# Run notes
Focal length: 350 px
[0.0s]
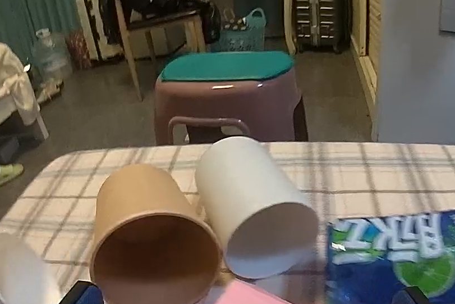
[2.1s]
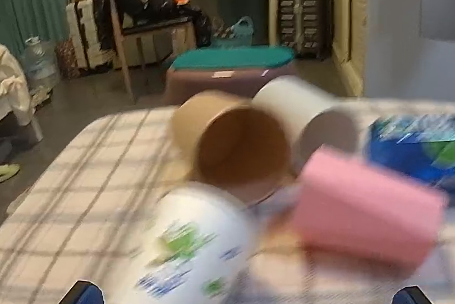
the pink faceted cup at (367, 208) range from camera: 206 mm
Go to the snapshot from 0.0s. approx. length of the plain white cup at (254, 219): 116 mm
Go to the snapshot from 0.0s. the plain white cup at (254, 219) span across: 63 mm
